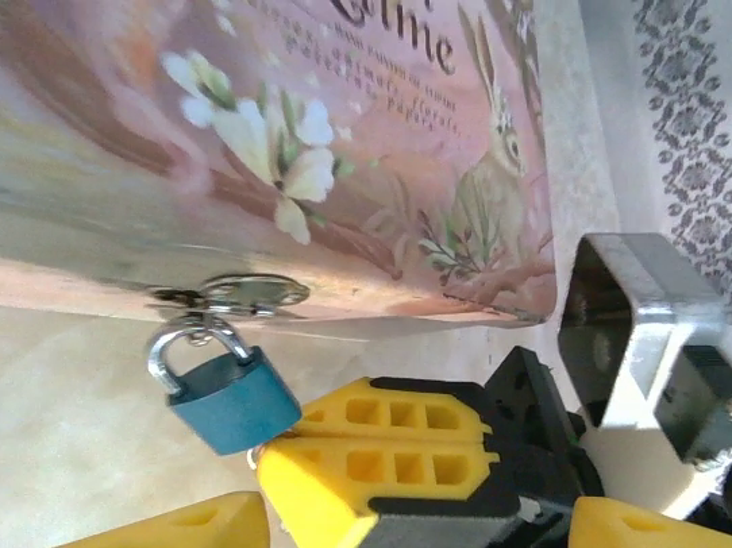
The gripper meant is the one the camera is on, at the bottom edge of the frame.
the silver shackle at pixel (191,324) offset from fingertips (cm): 4.9 left, 2.3 up, 3.3 forward
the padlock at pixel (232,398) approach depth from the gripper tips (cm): 3.7
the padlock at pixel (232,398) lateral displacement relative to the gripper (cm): 4.5 left
